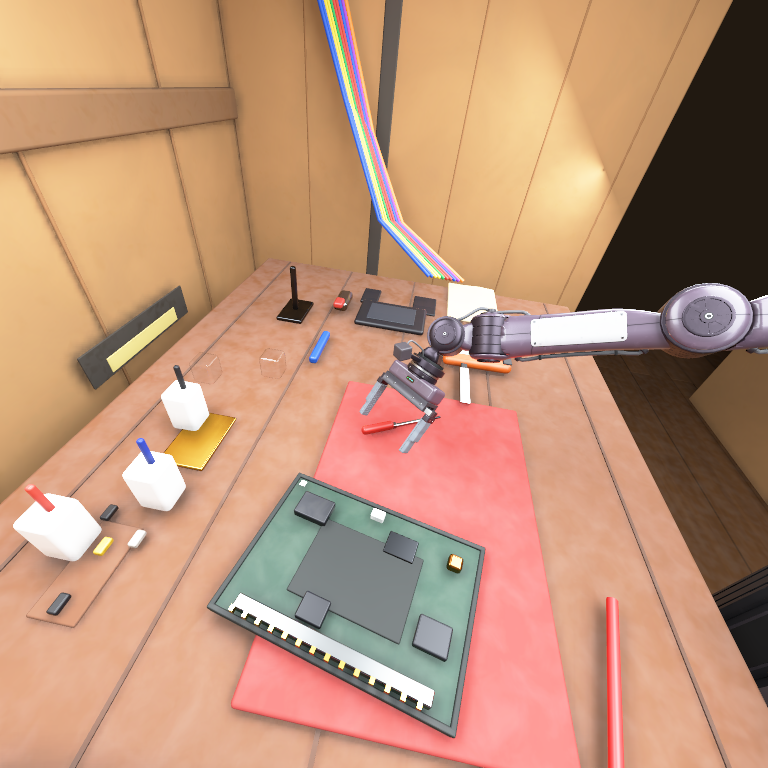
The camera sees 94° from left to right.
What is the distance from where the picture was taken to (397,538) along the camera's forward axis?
1.895 feet

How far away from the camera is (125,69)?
3.145 feet

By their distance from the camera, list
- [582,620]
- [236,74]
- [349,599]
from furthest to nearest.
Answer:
[236,74] → [582,620] → [349,599]

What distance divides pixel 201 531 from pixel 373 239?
146.0 cm

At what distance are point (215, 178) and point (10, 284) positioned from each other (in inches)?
35.28

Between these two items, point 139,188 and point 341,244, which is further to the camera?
point 341,244

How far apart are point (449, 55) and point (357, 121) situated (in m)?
0.383

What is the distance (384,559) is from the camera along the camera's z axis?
55.3cm

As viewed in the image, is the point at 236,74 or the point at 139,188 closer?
the point at 139,188

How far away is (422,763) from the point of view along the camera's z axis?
0.412 meters

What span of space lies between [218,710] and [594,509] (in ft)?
2.236

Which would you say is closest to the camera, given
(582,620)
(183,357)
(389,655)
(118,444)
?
(389,655)

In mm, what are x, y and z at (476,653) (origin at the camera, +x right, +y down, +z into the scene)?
(126, 368, 486)

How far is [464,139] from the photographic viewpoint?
1.390 metres

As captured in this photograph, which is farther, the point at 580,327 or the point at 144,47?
the point at 144,47

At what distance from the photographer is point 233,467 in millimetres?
683

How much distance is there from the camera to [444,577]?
1.795 feet

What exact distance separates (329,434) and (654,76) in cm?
160.0

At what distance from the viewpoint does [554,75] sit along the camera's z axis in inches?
48.64

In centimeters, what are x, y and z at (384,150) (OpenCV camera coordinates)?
(0.2, -95.2, 145.0)

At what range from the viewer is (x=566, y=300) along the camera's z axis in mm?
1732

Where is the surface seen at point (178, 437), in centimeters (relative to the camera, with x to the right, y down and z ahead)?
(-41.2, 10.7, 71.3)

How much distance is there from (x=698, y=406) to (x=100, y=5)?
10.318 ft
